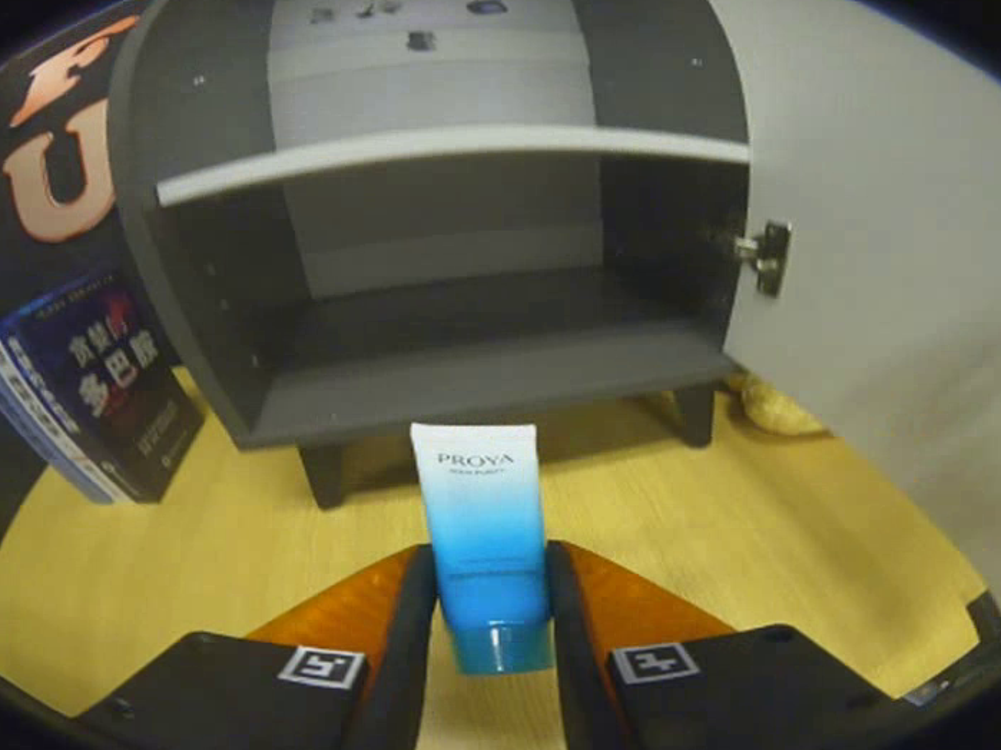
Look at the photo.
<question>For reaching the upright tube located at (483, 538), does the cabinet located at (450, 338) go up or down in the picture?</question>
<answer>Down</answer>
<question>With an aperture of 2cm, is the gripper too narrow for the upright tube located at (483, 538)?</question>
<answer>Yes</answer>
<question>Does moving the cabinet located at (450, 338) to where the upright tube located at (483, 538) is mean moving it farther from the camera or closer to the camera?</question>
<answer>Closer</answer>
